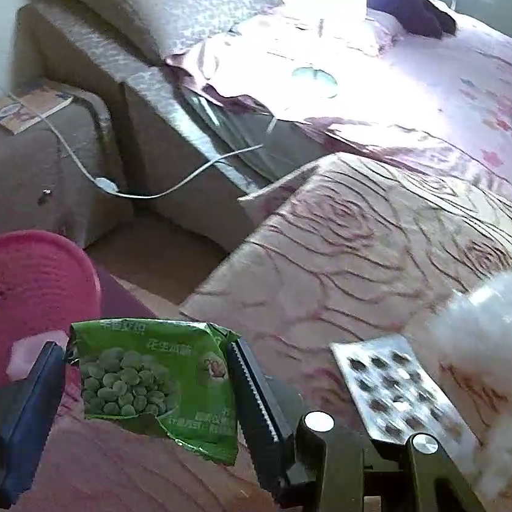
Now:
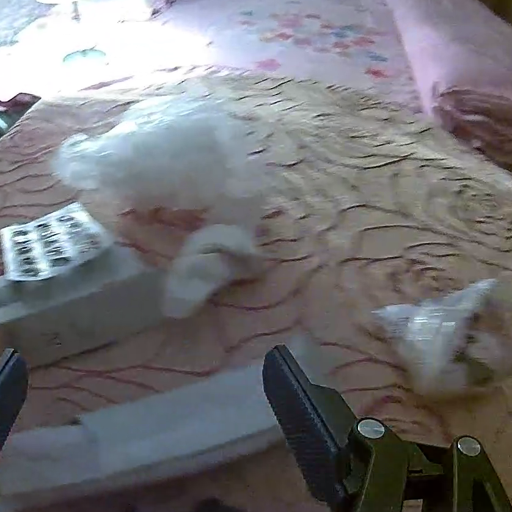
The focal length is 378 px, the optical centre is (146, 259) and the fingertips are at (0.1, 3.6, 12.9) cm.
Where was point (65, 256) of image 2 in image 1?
[420, 421]
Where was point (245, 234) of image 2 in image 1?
out of view
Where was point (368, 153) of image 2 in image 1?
out of view
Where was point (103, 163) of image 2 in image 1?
[475, 334]
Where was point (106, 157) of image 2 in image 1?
[480, 330]
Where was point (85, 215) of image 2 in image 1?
[416, 361]
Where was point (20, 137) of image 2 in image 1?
[330, 207]
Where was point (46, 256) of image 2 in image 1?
[397, 409]
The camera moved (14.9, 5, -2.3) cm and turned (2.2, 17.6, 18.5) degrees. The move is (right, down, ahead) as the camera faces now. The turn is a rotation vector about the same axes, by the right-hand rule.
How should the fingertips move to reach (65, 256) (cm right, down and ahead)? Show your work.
In image 1: (420, 421)
Lens distortion: too large to triangulate
Depth by eye ~ 18.0 cm
Right of the camera = (x - centre x) * depth / focal length = (65 - 146) * 18.0 / 378 = -3.9 cm
Down from the camera = (y - centre y) * depth / focal length = (256 - 259) * 18.0 / 378 = -0.1 cm
Offset = (right, down, depth) - fingertips = (-3.9, -0.1, 18.0) - (0.1, 3.6, 12.9) = (-4.0, -3.7, 5.1) cm
Would the fingertips close on that exact spot? no
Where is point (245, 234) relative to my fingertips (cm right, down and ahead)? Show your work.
In image 1: out of view, so can't triangulate
Depth by eye ~ 19.3 cm
Right of the camera = (x - centre x) * depth / focal length = (245 - 146) * 19.3 / 378 = 5.1 cm
Down from the camera = (y - centre y) * depth / focal length = (234 - 259) * 19.3 / 378 = -1.3 cm
Offset = (right, down, depth) - fingertips = (5.1, -1.3, 19.3) - (0.1, 3.6, 12.9) = (5.0, -4.9, 6.4) cm
Would the fingertips close on that exact spot? no
